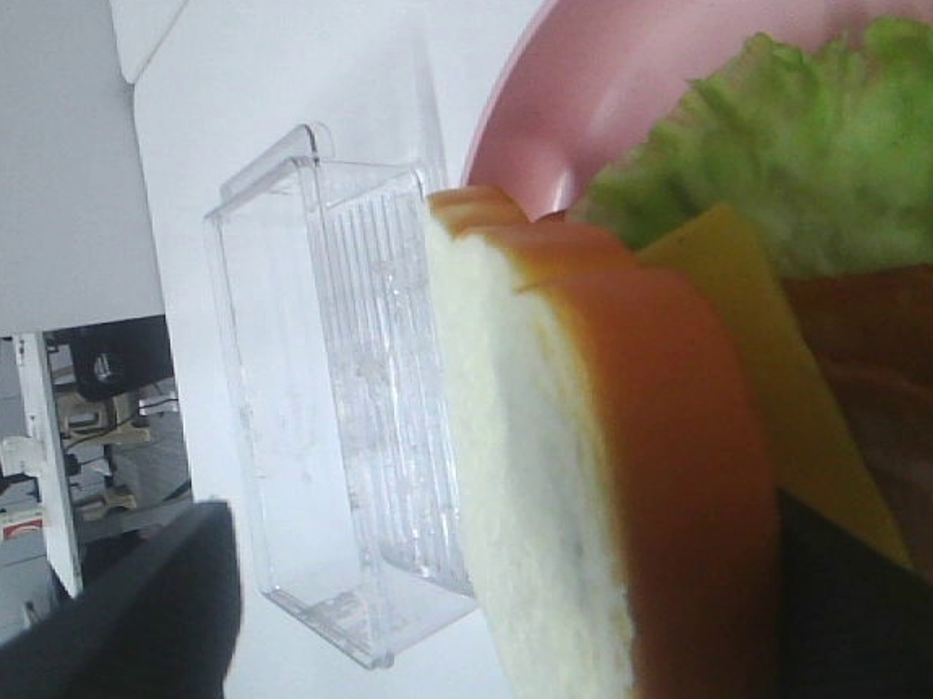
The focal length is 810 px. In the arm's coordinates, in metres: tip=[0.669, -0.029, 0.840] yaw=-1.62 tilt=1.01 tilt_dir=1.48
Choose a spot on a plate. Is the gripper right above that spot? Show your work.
Plate: pixel (614, 47)
Spot straight below the gripper: (856, 405)
Error right in the picture ≈ -0.068 m
Error up in the picture ≈ 0.071 m
Picture right, in the arm's axes = (cos(yaw), sin(yaw)) = (cos(-1.62), sin(-1.62)) = (-0.049, -0.999)
Picture up, in the arm's axes = (-sin(yaw), cos(yaw)) = (0.999, -0.049)
Move = error right × picture right + error up × picture up = -0.068 × (-0.049, -0.999) + 0.071 × (0.999, -0.049) = (0.074, 0.064) m
Target = tip + move = (0.669, -0.029) + (0.074, 0.064) = (0.743, 0.035) m
Length of the move = √(0.074² + 0.064²) = 0.098 m
Lined up (within 0.02 m)? 0.098 ≥ 0.02, so no
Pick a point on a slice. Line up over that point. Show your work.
Slice: pixel (620, 514)
Spot straight below the gripper: (856, 405)
Error right in the picture ≈ 0.029 m, after correcting for the viewing angle (in raw pixels, the point is left of the landing spot)
Error up in the picture ≈ 0.019 m, after correcting for the viewing angle (in raw pixels, the point is below the landing spot)
Picture right, in the arm's axes = (cos(yaw), sin(yaw)) = (cos(-1.62), sin(-1.62)) = (-0.049, -0.999)
Picture up, in the arm's axes = (-sin(yaw), cos(yaw)) = (0.999, -0.049)
Move = error right × picture right + error up × picture up = 0.029 × (-0.049, -0.999) + 0.019 × (0.999, -0.049) = (0.018, -0.030) m
Target = tip + move = (0.669, -0.029) + (0.018, -0.030) = (0.687, -0.059) m
Length of the move = √(0.018² + (-0.030)²) = 0.035 m
Lined up before the move (within 0.02 m)? 0.035 ≥ 0.02, so no
